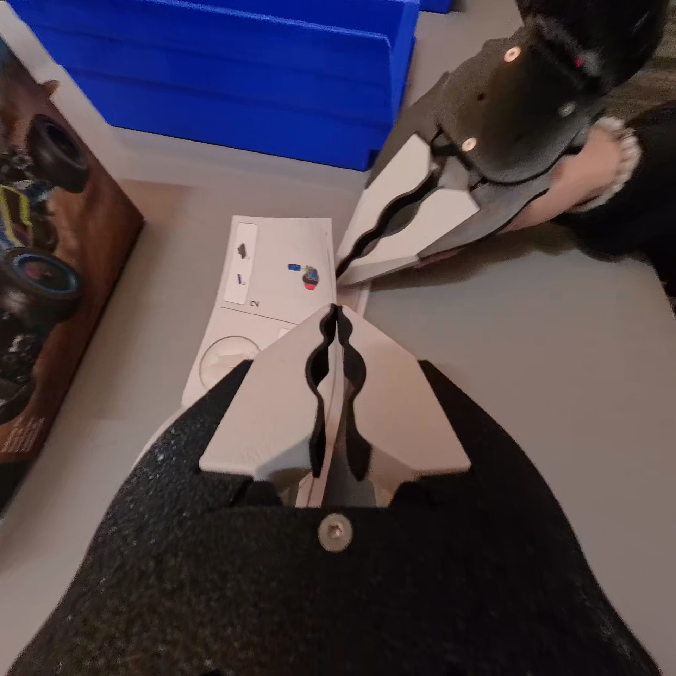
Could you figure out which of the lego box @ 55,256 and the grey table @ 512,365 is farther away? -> grey table
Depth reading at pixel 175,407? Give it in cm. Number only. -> 18.8
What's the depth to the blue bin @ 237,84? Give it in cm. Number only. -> 22.0
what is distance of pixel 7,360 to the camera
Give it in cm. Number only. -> 15.0
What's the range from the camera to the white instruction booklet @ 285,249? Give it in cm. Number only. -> 23.8
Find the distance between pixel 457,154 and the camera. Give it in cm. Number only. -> 16.3
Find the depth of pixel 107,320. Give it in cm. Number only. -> 20.9
